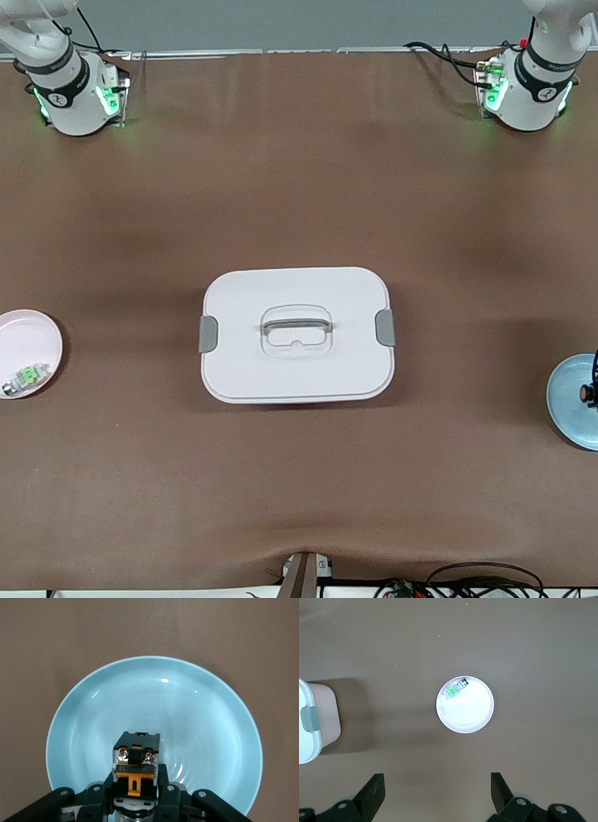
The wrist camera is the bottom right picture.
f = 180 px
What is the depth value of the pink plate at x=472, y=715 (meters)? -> 0.596 m
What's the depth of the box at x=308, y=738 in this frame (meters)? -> 0.465 m
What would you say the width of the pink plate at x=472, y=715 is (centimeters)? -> 18.6 cm
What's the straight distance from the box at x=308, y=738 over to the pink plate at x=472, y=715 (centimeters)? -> 46.4 cm
